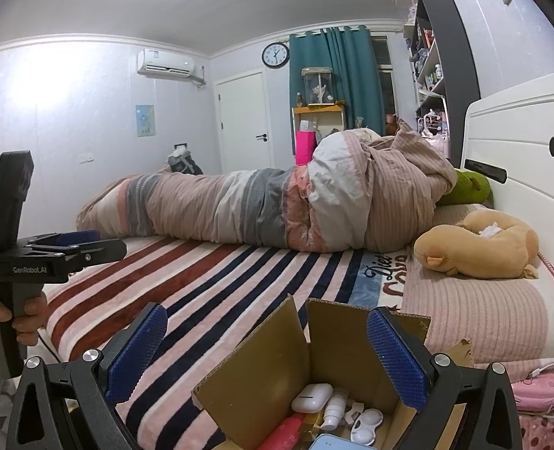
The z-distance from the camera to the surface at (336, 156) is 630 mm.
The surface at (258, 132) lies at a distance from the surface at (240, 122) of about 364 mm.
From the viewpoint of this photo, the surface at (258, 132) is 3330 mm away.
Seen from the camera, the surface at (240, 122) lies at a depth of 3385 mm.
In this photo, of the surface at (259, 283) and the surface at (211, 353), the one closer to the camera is the surface at (211, 353).
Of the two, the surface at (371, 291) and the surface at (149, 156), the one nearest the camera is the surface at (371, 291).
